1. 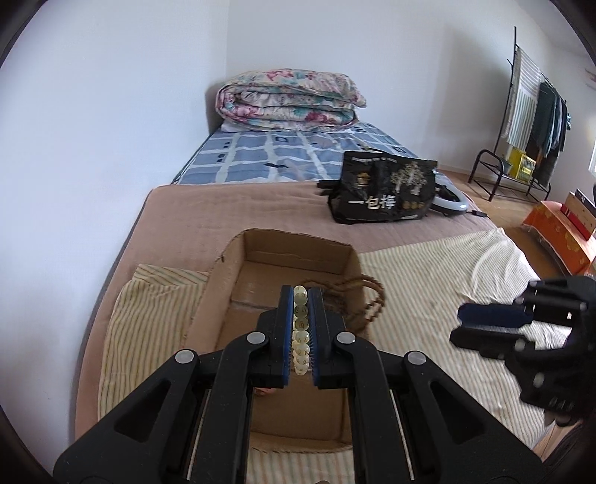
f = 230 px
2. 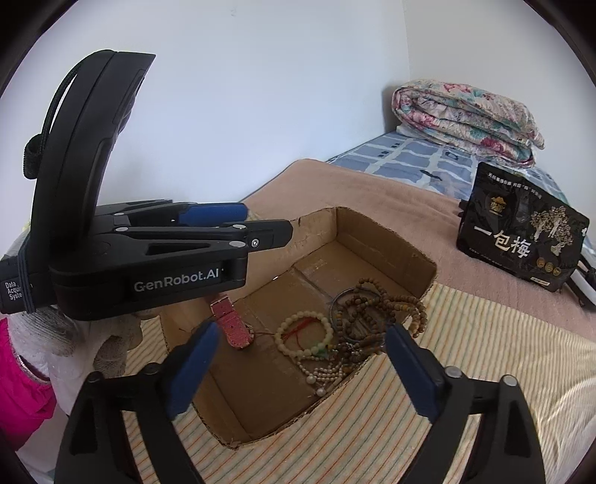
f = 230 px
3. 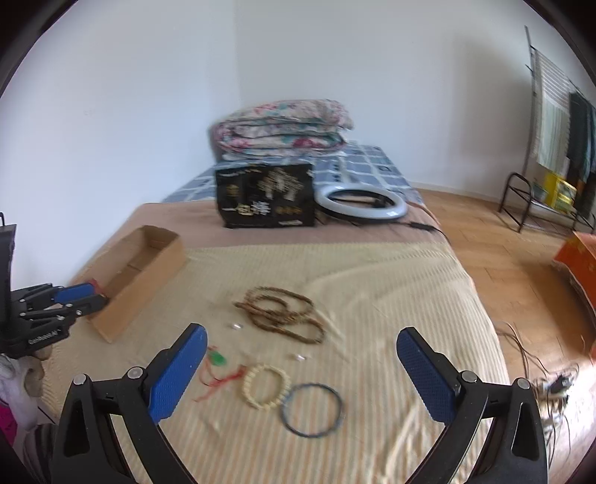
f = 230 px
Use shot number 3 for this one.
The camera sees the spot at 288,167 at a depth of 0.462 m.
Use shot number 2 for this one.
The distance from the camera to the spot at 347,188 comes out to 0.470 m.
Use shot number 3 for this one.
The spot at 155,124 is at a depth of 0.681 m.
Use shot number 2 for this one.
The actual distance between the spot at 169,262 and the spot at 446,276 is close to 0.320 m.
